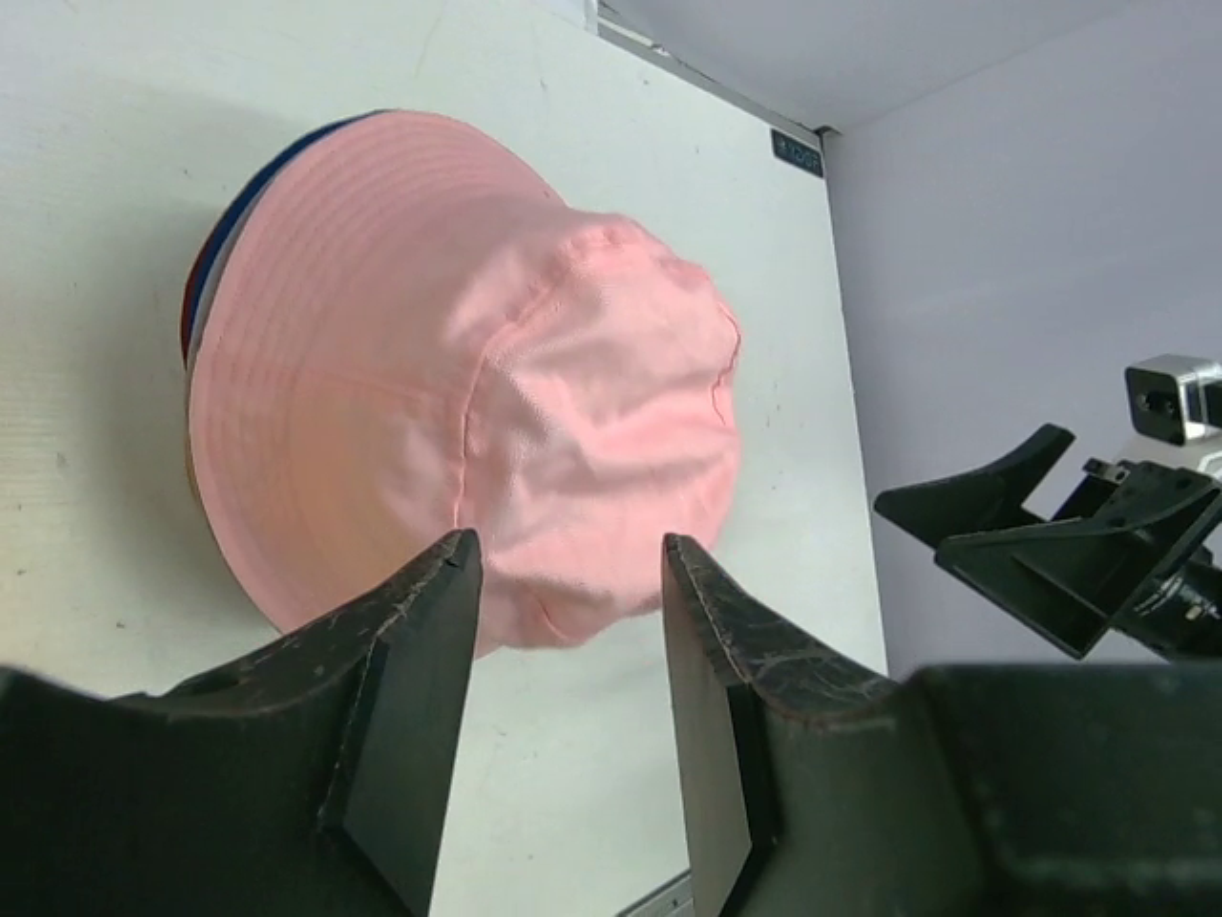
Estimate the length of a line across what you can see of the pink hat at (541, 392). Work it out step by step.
Actual span ≈ 21.1 cm
Edges: (197, 353), (732, 415)
Apparent span = √((732 − 197)² + (415 − 353)²) = 539 px
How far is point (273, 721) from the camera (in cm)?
6.1
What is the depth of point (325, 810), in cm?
7.1
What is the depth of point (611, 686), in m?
0.569
